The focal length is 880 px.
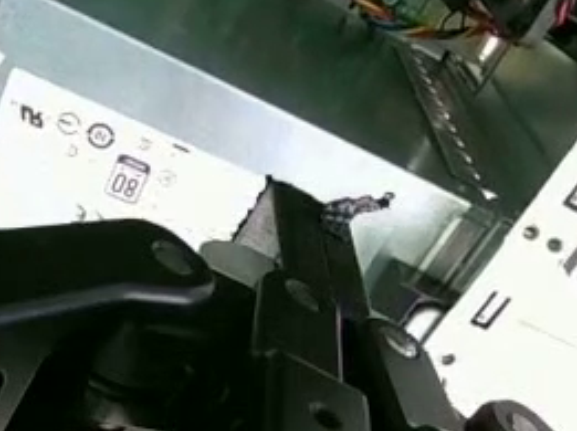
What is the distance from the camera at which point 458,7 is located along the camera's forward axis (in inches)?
9.77

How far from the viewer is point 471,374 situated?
231mm

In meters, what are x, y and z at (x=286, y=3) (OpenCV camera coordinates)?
(-0.001, -0.074, 0.314)

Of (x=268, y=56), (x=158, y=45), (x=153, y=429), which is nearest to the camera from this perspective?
(x=153, y=429)

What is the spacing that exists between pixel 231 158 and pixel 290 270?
93 mm

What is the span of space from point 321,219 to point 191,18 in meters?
0.106

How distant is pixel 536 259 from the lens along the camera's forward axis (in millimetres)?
215

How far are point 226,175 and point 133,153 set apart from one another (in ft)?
0.077

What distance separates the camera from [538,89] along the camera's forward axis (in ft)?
0.869

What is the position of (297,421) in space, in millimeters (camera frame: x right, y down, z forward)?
(1, 21, 88)

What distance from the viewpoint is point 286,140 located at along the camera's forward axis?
8.50 inches

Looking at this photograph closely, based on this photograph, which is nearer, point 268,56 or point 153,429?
point 153,429

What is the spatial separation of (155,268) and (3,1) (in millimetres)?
116

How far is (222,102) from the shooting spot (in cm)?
21.1

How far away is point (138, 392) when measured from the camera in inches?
4.24

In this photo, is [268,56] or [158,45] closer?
[158,45]

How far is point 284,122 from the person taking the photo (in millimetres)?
214

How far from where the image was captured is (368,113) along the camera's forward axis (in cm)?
24.7

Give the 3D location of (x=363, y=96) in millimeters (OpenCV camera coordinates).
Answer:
(21, -34, 262)

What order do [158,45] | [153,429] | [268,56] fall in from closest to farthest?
[153,429]
[158,45]
[268,56]

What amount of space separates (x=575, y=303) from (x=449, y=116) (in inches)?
7.11

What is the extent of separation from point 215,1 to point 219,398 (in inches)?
7.25
